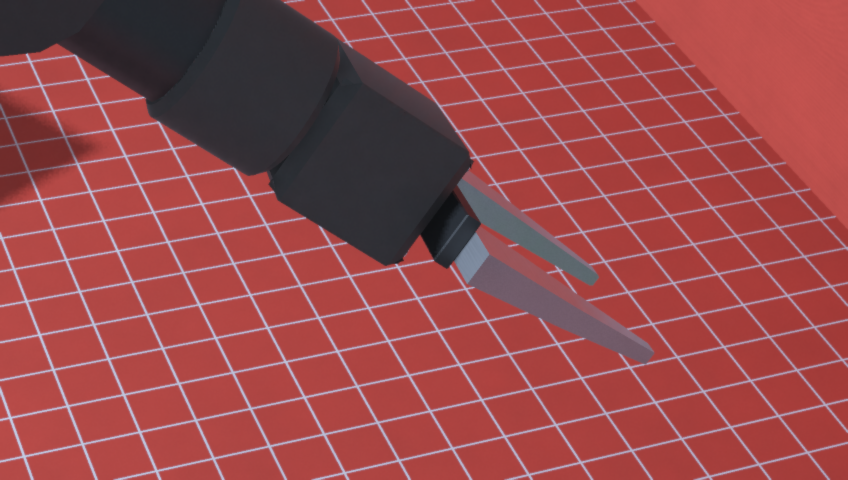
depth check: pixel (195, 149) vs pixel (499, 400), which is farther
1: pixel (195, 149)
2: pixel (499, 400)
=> 1
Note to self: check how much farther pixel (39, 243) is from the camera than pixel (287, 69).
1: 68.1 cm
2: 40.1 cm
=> 2
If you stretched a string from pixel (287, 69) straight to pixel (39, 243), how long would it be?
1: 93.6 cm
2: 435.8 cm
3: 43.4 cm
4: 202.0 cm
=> 3
